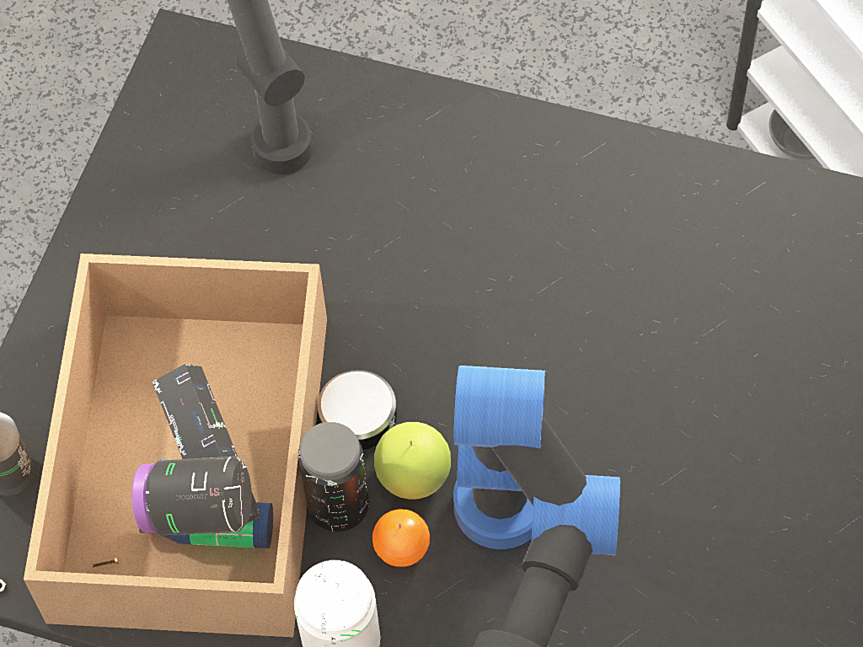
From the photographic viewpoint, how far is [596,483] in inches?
79.53

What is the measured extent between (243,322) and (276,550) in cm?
28.2

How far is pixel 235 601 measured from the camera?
6.873 feet

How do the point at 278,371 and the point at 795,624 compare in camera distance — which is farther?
the point at 278,371

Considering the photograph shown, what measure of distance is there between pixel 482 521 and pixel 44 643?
88.6 cm

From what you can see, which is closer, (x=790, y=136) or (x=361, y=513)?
(x=361, y=513)

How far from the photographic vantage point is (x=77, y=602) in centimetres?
212.7

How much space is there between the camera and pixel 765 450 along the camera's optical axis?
7.421 feet

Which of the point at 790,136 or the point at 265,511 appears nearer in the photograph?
the point at 265,511

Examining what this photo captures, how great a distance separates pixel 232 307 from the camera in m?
2.328

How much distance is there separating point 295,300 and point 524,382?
0.416 metres

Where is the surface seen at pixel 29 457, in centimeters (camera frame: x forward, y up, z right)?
(224.8, -14.4, -43.3)

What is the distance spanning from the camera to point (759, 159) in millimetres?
2446

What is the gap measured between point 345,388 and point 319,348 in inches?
2.26

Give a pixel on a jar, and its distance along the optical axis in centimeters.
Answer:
(334,476), 210.9 centimeters

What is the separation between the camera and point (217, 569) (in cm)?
220.8

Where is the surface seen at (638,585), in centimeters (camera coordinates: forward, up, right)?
(218.9, -27.5, 21.7)

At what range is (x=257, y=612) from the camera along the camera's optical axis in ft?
6.947
